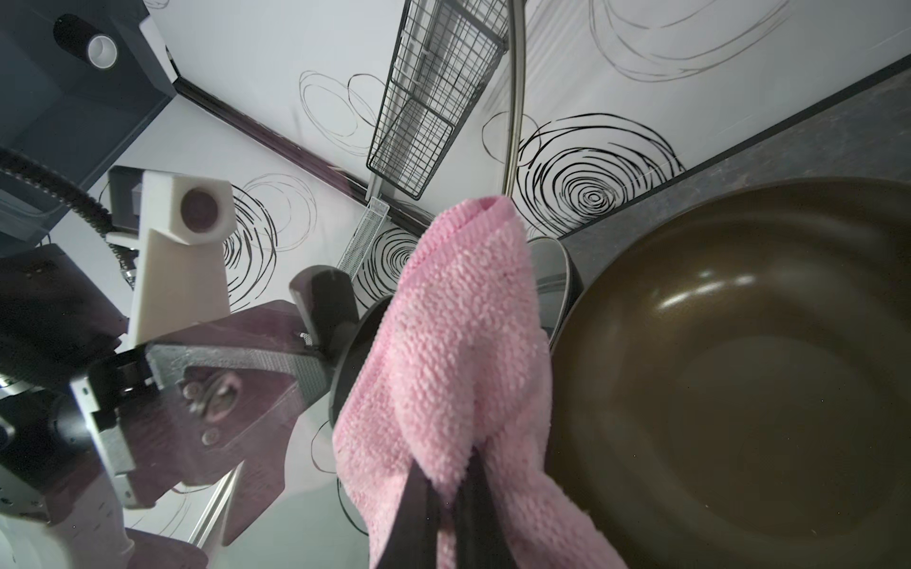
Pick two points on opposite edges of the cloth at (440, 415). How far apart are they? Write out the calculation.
Real span ~ 6.6 cm
Edges: (333, 448), (552, 382)
Apparent span = sqrt((552 - 333)**2 + (448 - 382)**2) = 229 px
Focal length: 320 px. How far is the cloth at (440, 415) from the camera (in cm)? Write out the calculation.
Distance from the camera = focal length * real span / apparent span = 320 * 6.6 / 229 = 9.2 cm
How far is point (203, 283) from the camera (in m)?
0.18
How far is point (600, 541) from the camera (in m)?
0.08
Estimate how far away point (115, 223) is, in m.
0.16
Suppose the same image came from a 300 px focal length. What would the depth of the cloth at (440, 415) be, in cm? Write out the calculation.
Distance from the camera = focal length * real span / apparent span = 300 * 6.6 / 229 = 8.6 cm
